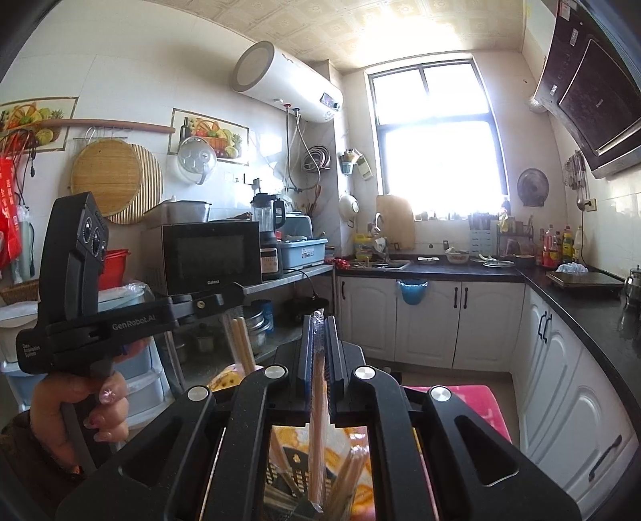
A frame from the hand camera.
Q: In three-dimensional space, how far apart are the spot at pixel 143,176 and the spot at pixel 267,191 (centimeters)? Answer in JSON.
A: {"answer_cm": 89.2}
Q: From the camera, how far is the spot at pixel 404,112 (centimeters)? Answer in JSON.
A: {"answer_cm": 188.1}
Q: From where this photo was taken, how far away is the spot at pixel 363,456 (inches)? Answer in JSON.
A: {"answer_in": 8.3}
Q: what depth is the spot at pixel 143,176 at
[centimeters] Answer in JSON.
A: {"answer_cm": 90.0}
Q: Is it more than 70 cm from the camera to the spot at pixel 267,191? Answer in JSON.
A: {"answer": true}
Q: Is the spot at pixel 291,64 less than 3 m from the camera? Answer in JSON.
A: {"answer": true}
